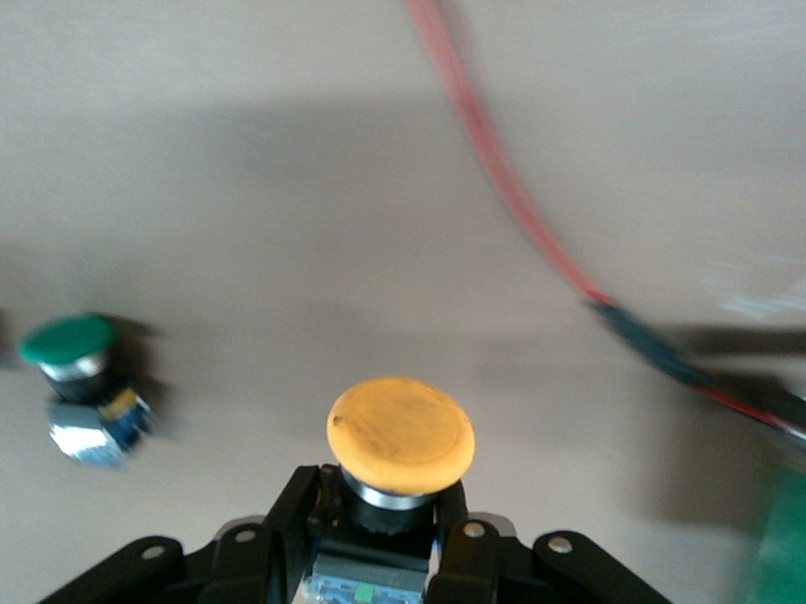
<question>Quick check: width of the yellow-capped button at (401,436), in cm? Tell me briefly.</question>
<answer>A grasp on the yellow-capped button at (401,436) requires a jaw opening of about 3.8 centimeters.</answer>
<question>Guess how far the green-capped button at (69,346) is from the lens. In cm, please. Tell me briefly.</question>
<answer>In this image, the depth of the green-capped button at (69,346) is roughly 23.4 centimeters.</answer>
